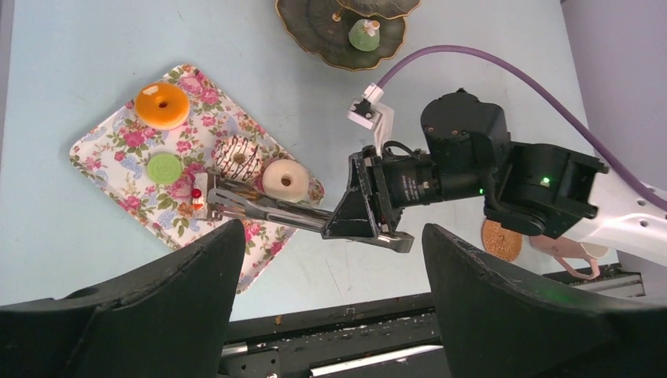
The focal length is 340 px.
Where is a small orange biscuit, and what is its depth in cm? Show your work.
Position in the image: (160, 101)
Edge pixels: (162, 83), (162, 130)
Size in the image = 130 − 83 = 47 px
Real size ≈ 6.7 cm
Depth = focal length × real size / size in the image = 340 × 6.7 / 47 = 48.5 cm
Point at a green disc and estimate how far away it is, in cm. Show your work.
Position in the image: (165, 168)
Edge pixels: (165, 153), (165, 183)
Size in the image = 183 − 153 = 30 px
Real size ≈ 4.4 cm
Depth = focal length × real size / size in the image = 340 × 4.4 / 30 = 49.9 cm
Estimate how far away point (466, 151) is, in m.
0.311
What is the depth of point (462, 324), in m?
0.101
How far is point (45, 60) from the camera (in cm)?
45.5
